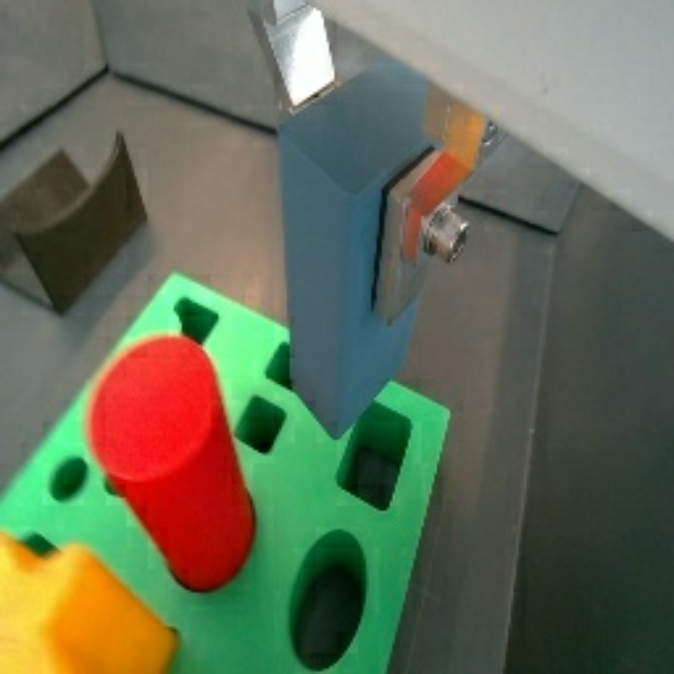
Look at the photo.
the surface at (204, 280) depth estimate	40.0 cm
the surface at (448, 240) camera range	11.2 cm
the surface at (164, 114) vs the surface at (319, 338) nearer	the surface at (319, 338)
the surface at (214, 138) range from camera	52.1 cm
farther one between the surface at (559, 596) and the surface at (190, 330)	the surface at (190, 330)
